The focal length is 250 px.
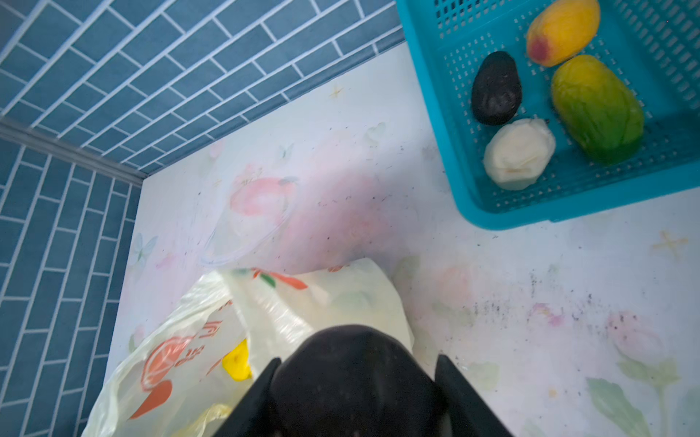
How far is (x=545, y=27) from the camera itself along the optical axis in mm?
284

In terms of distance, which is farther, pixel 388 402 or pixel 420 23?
pixel 420 23

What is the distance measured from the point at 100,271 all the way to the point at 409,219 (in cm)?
80.1

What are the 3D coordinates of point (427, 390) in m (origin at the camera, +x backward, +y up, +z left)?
(-0.074, -0.046, -0.021)

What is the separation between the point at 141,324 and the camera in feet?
1.850

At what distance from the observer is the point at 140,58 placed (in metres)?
0.455

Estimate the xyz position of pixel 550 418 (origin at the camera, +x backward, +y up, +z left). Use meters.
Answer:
(-0.242, -0.177, -0.192)

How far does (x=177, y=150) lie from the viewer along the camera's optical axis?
0.693 metres

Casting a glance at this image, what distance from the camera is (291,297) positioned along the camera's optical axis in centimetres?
16.2

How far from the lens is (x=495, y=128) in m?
0.334

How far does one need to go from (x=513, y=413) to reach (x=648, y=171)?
0.274 meters

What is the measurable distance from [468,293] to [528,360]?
83 mm

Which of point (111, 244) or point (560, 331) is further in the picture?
point (111, 244)

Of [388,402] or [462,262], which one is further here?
[462,262]

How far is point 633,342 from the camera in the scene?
0.759ft

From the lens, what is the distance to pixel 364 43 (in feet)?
1.533

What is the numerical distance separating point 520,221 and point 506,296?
118 millimetres
